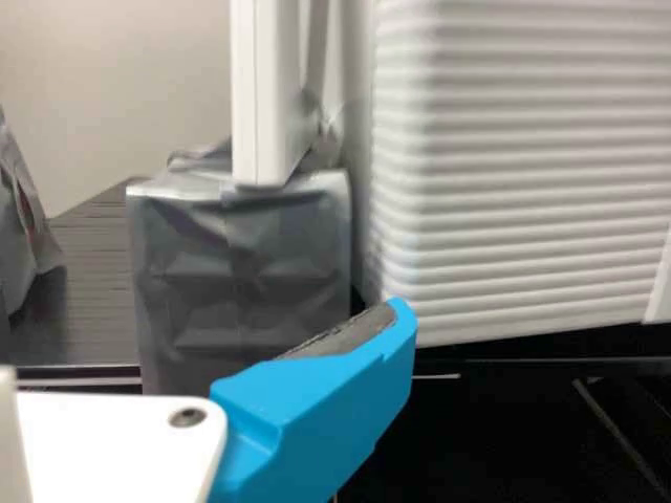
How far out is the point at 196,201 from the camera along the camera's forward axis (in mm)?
180

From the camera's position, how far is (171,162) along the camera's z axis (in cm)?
21.4

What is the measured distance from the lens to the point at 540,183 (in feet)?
0.59

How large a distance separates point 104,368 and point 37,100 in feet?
2.71

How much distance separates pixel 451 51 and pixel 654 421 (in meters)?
0.36

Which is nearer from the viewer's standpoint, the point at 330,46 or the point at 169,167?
the point at 169,167

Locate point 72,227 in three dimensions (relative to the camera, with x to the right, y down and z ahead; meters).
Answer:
(-0.240, -0.023, 0.424)

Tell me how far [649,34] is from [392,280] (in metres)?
0.13

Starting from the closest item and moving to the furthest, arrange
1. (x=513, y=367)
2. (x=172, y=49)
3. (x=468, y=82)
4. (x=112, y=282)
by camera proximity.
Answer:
(x=468, y=82) < (x=513, y=367) < (x=112, y=282) < (x=172, y=49)

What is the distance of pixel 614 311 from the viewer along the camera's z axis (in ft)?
0.66

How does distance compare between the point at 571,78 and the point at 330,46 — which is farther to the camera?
the point at 330,46

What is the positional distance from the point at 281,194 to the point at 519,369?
159 mm

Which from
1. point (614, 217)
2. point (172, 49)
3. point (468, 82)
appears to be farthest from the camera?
point (172, 49)

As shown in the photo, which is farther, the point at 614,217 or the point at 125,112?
the point at 125,112

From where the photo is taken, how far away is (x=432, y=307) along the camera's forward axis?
18.7cm

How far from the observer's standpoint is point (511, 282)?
18.9 centimetres

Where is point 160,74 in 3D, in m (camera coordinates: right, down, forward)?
(-0.316, -0.323, 0.838)

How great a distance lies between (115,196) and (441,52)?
45.6 cm

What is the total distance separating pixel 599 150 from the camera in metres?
0.18

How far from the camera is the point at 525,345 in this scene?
0.827 feet

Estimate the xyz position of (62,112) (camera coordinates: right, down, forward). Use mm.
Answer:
(-507, -260, 861)

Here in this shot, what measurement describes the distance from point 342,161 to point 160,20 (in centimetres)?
73.8

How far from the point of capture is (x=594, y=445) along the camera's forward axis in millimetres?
359
